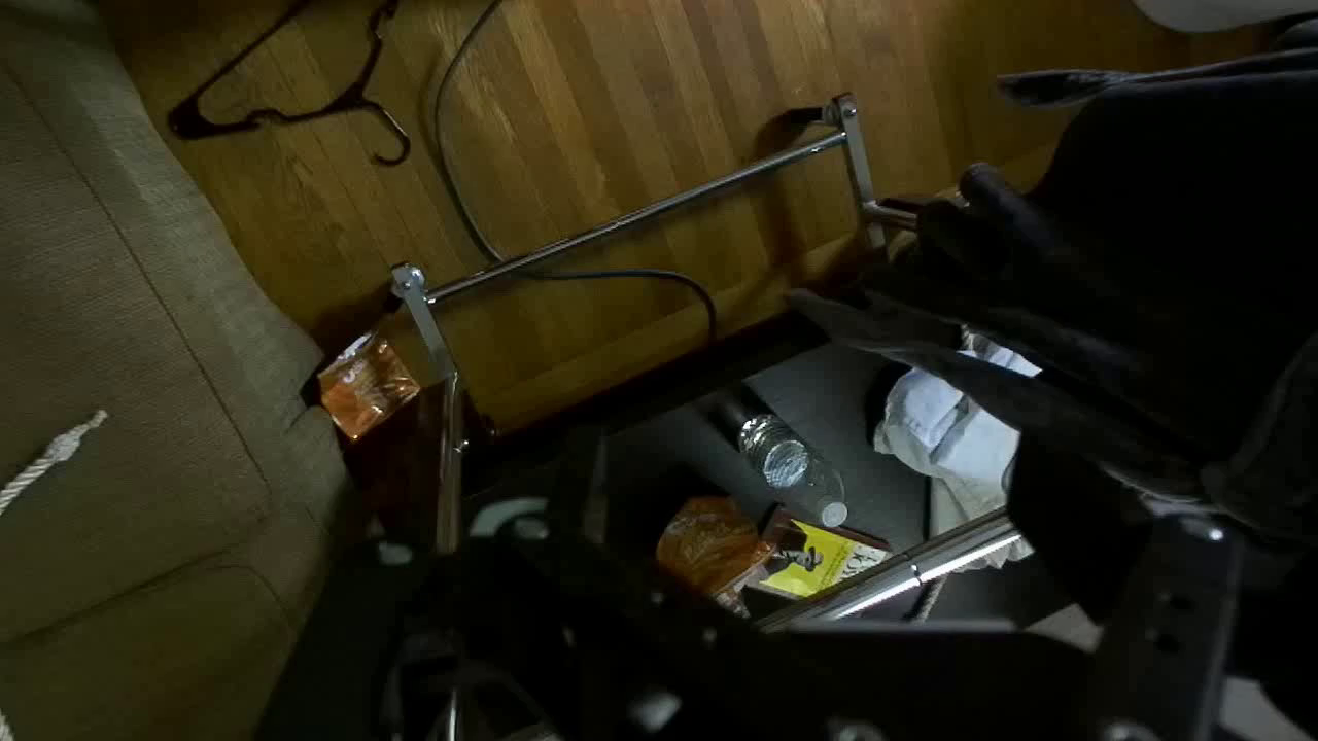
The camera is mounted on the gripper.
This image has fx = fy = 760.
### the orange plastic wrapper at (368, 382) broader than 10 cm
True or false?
True

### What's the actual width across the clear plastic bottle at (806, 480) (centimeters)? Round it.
6 cm

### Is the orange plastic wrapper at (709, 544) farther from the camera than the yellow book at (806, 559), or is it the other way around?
The yellow book

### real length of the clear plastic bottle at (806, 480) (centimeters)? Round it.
16 cm

